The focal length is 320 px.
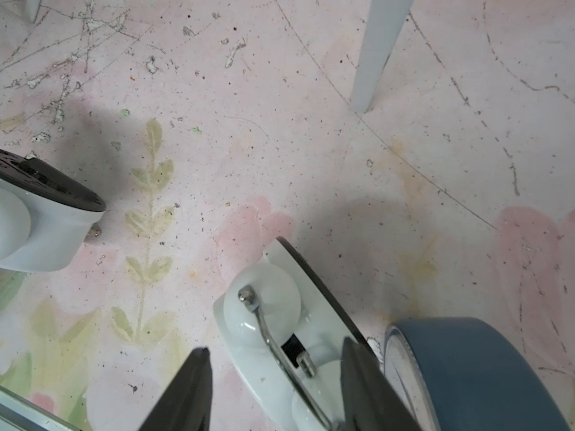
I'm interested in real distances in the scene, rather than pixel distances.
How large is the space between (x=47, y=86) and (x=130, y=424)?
256 mm

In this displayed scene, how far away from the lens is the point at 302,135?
22.2 centimetres

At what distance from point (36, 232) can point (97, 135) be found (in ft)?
0.323

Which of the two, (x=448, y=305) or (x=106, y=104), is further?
(x=106, y=104)

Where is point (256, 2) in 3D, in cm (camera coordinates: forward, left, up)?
(22.2, 2.3, 14.8)

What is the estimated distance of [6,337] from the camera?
0.256 meters

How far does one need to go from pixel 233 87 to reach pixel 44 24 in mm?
177

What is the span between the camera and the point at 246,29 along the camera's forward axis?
0.224 metres

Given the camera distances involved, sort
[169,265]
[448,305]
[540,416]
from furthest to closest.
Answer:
[169,265]
[448,305]
[540,416]

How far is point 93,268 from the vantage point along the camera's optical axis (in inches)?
9.63

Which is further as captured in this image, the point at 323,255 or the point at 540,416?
the point at 323,255

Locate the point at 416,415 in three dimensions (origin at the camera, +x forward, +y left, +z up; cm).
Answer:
(14.3, -5.3, -7.7)

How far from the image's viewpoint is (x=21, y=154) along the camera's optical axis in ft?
0.820

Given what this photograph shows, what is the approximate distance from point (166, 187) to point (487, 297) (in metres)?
0.228

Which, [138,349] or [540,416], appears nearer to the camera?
[540,416]

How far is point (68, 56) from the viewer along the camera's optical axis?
0.795ft

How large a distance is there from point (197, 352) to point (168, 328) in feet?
0.538

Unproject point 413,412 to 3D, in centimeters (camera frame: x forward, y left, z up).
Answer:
(14.8, -5.4, -7.8)

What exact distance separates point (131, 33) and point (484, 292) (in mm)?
306

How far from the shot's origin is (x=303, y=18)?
0.218 m

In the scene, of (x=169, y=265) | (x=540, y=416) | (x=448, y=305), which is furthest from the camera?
(x=169, y=265)

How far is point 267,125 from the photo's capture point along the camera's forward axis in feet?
0.736

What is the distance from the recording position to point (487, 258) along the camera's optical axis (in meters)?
0.210
